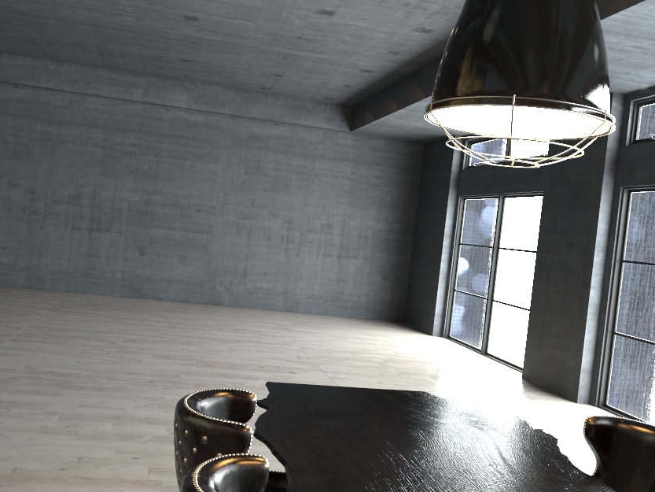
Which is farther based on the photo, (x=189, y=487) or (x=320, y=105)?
(x=320, y=105)

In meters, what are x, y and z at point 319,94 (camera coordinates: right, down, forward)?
(-0.15, -2.91, 13.40)

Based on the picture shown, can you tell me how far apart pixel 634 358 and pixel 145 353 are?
5.77 metres

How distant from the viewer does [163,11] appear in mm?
8952

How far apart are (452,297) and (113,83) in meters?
7.62

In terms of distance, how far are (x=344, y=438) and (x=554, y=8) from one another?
69.1 inches

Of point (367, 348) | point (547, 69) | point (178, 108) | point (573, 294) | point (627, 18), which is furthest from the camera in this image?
point (178, 108)

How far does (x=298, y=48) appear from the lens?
10098mm

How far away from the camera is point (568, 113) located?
8.32 ft

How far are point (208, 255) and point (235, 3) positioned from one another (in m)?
6.51

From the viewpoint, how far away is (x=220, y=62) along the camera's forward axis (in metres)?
11.5

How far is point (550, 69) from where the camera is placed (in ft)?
6.85

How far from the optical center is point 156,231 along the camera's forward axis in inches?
537

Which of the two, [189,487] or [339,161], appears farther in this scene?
[339,161]

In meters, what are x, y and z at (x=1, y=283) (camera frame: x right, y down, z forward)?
(-6.17, 0.72, 13.04)

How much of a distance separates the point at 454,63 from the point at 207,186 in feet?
39.1

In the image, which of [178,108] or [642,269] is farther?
[178,108]

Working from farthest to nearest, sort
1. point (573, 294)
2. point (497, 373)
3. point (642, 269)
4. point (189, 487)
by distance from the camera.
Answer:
1. point (497, 373)
2. point (573, 294)
3. point (642, 269)
4. point (189, 487)

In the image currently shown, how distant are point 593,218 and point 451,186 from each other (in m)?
4.68

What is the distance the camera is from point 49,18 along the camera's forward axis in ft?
32.5

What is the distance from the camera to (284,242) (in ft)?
46.7

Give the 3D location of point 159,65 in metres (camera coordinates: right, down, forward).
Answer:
(-3.01, -3.22, 12.32)

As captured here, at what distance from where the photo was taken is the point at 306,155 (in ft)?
46.7
